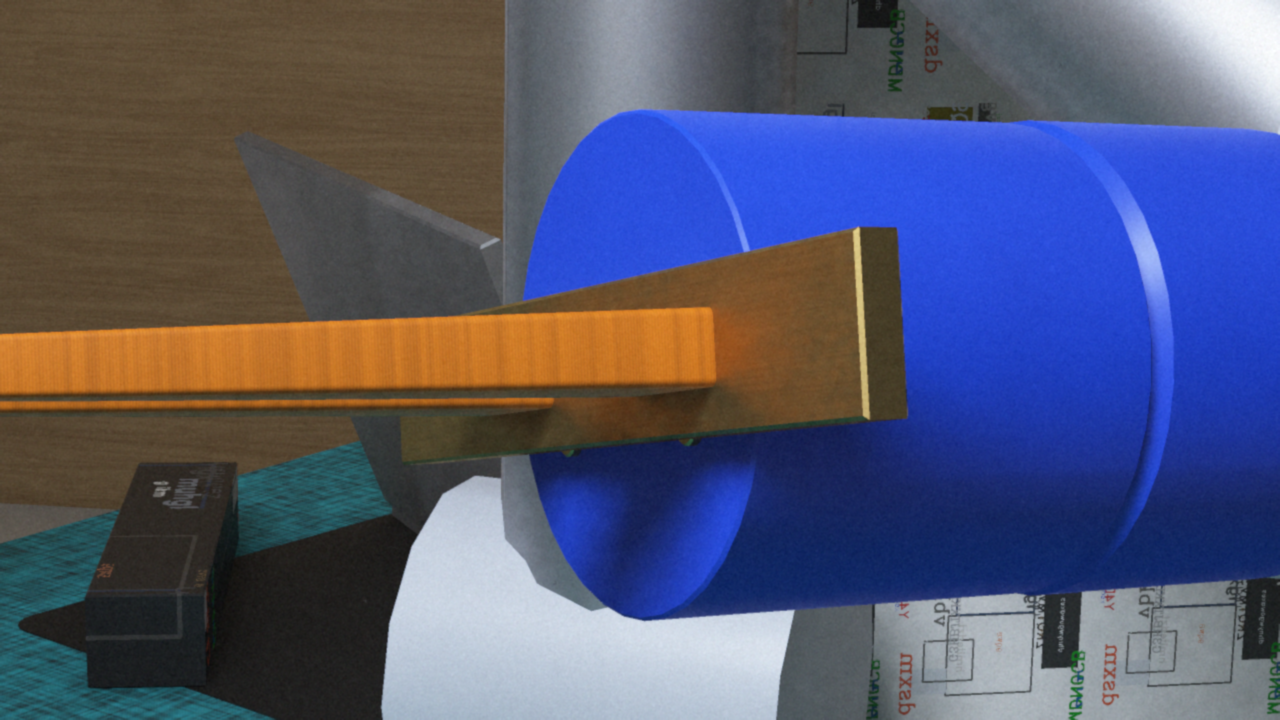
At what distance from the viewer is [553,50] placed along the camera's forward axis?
0.55 meters

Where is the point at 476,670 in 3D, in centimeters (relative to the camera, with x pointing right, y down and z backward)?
(-3.8, 7.2, -57.5)

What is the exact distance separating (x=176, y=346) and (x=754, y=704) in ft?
0.96

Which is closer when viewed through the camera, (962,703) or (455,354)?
(455,354)

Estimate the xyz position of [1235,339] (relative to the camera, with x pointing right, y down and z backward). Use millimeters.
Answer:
(82, -3, -341)

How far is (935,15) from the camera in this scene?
18.99 inches

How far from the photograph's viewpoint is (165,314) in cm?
422.5

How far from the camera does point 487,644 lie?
0.57m

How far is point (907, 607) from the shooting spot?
668 millimetres

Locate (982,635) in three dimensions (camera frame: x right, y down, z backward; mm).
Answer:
(93, 75, -673)

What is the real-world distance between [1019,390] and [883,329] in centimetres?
5.4

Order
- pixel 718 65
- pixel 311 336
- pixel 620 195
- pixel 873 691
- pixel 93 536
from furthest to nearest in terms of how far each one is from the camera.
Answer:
pixel 93 536 > pixel 873 691 > pixel 718 65 > pixel 620 195 > pixel 311 336

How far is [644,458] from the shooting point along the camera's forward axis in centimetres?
33.2

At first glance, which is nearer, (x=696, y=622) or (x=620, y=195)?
(x=620, y=195)

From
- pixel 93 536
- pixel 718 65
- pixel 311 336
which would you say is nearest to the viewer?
pixel 311 336

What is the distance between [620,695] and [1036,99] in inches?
6.98

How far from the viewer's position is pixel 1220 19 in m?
0.43

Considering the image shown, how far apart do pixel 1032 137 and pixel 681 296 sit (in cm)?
6.8

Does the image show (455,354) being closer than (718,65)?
Yes

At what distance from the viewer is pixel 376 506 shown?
3.884 feet

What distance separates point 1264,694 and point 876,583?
15.35 inches

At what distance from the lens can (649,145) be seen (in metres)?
0.33

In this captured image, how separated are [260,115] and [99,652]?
10.733 feet
